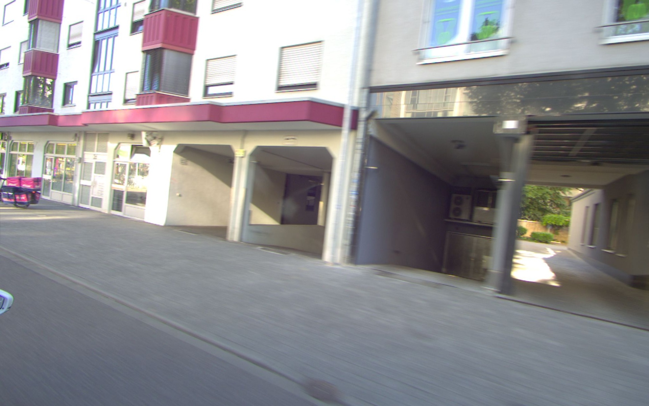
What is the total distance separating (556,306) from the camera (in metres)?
6.58

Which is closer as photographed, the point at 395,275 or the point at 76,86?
the point at 395,275

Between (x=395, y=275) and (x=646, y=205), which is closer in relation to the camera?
(x=395, y=275)

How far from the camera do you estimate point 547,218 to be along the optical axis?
121ft

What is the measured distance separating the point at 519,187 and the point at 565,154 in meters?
4.07

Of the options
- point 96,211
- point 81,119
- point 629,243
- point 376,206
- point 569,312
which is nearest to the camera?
point 569,312

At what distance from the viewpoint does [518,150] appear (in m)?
7.01

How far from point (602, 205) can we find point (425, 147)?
1022 centimetres

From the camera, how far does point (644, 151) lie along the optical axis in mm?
8304

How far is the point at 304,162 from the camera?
12.9 metres

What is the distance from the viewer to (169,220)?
12352 millimetres

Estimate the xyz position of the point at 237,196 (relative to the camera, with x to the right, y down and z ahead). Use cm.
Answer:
(-277, -47, 1040)

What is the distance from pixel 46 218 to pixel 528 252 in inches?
890

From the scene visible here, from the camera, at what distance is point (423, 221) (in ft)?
46.1

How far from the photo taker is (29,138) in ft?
60.6

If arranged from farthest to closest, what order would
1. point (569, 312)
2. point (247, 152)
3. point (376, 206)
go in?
point (247, 152) → point (376, 206) → point (569, 312)

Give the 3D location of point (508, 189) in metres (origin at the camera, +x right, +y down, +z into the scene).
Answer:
(4.42, -0.52, 8.07)

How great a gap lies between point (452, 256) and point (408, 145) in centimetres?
1007

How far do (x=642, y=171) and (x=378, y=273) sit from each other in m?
9.69

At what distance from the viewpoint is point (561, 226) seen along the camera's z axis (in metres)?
38.9

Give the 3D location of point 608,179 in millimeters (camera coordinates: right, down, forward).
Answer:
(11562, -1289, 13625)

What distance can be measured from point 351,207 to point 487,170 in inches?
385

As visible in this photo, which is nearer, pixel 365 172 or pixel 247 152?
pixel 365 172
